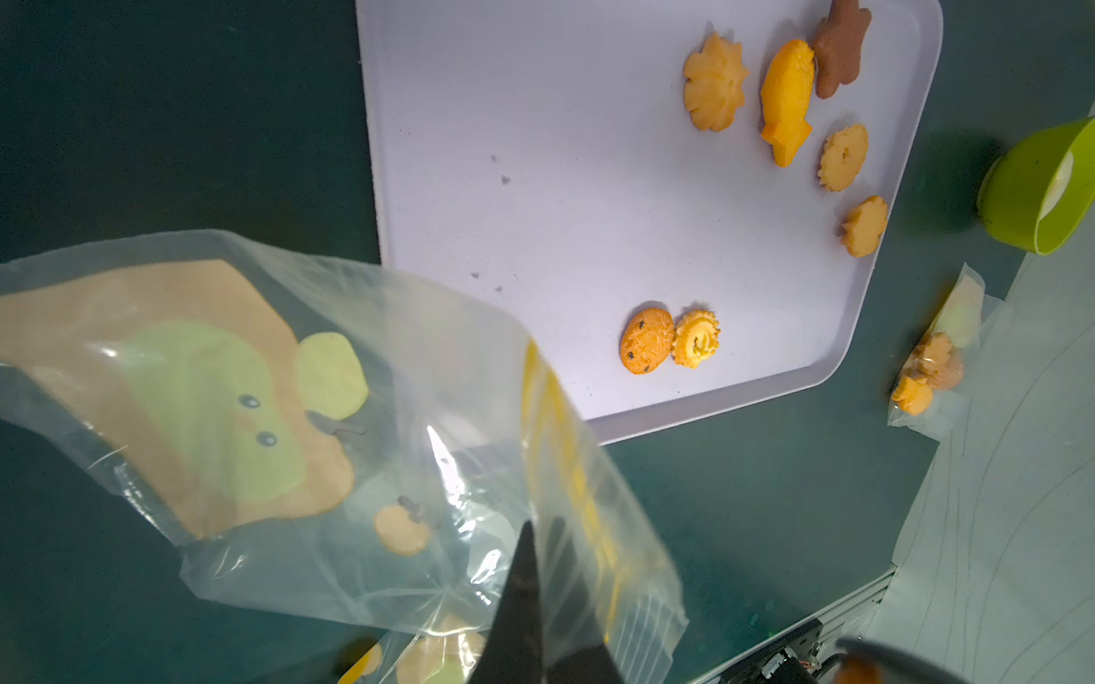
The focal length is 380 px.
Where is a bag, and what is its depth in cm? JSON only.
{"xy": [328, 419], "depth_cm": 18.6}
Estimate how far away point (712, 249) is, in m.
0.25
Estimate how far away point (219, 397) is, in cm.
16.5
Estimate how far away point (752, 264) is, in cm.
27.3
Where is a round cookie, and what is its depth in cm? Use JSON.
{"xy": [648, 336], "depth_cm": 24.7}
